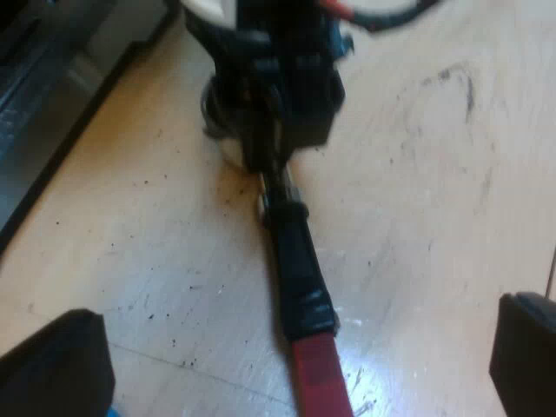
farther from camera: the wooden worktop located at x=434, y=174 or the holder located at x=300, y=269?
The wooden worktop, I'd say.
